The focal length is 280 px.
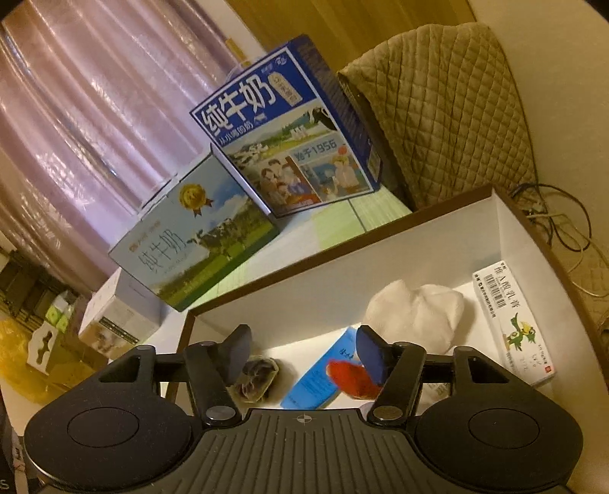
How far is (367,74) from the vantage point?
41.3 centimetres

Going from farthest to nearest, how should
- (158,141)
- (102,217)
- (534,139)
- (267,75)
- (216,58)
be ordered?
(102,217) > (158,141) > (216,58) > (534,139) > (267,75)

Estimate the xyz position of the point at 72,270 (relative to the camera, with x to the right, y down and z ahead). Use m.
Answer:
(-1.499, 0.050, 1.401)

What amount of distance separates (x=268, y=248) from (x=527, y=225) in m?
0.428

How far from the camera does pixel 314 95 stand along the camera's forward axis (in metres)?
0.346

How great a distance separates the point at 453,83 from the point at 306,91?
34.6 centimetres

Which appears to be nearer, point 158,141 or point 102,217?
point 158,141

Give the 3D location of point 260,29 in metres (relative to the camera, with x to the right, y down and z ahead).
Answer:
(-0.078, -0.420, 0.380)

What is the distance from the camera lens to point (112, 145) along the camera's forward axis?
1083mm

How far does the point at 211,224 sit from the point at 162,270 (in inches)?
5.25

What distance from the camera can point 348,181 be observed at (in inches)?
17.82

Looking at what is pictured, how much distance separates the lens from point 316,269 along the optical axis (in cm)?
25.5

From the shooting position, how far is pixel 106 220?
1.303 metres

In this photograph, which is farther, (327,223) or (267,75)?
(327,223)

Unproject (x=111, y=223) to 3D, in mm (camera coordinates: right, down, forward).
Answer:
(-1068, -222, 1322)

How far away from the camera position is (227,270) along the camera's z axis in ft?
1.753

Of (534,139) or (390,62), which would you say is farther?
(534,139)

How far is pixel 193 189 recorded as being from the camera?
0.431 m

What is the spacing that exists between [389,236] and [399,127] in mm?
364

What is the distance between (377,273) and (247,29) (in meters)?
0.481

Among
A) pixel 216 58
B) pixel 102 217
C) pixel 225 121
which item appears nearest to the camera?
pixel 225 121

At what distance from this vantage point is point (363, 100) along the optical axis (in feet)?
1.444

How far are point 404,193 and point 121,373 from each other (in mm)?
586
